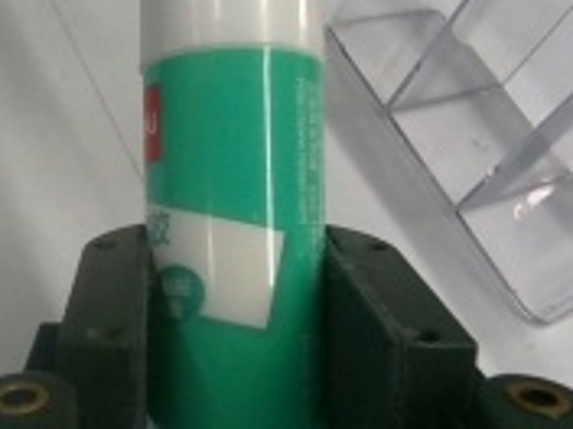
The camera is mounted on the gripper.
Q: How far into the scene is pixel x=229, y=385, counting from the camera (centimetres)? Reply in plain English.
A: Pixel x=229, y=385 sits 8.9cm from the camera.
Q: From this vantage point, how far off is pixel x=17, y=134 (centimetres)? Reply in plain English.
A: Looking through the camera, pixel x=17, y=134 is about 19.0cm away.
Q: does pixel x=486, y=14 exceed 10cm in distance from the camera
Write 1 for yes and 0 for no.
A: 1
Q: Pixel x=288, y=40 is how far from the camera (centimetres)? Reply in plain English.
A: Pixel x=288, y=40 has a depth from the camera of 9.4cm.
